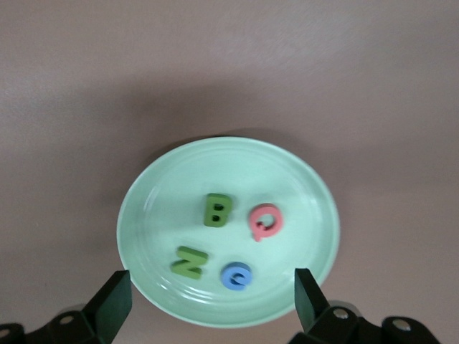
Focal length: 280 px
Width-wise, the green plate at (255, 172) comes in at 20cm.
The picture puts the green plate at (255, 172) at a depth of 25cm.
